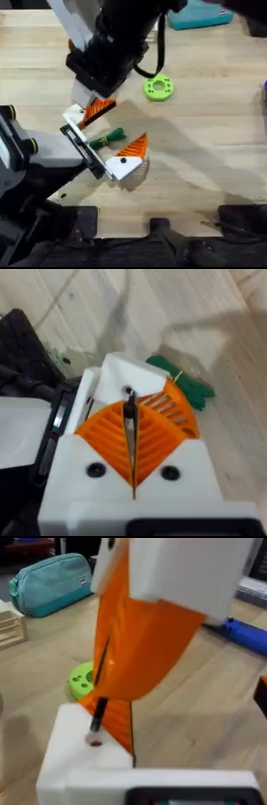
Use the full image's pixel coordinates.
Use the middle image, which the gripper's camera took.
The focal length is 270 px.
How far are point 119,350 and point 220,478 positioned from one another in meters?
0.24

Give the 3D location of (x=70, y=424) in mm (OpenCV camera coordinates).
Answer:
(-51, 18, 217)

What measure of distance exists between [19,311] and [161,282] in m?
0.23

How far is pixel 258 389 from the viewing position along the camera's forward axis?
0.35 m

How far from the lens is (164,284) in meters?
0.35

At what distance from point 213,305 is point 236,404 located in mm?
132

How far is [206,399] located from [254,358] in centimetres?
8.0

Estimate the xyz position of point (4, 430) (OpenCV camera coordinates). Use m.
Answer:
(-0.097, 0.021, 0.201)

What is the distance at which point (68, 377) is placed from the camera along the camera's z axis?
0.44 m

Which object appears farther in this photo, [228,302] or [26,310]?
[26,310]

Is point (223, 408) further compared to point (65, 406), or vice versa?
point (223, 408)

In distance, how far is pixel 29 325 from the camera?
1.411ft

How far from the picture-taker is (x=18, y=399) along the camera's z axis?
8.46 inches

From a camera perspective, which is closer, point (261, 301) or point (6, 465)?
point (6, 465)

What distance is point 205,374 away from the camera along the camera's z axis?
36.9 cm

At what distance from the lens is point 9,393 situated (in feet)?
0.80

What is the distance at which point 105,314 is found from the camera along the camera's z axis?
0.39 m
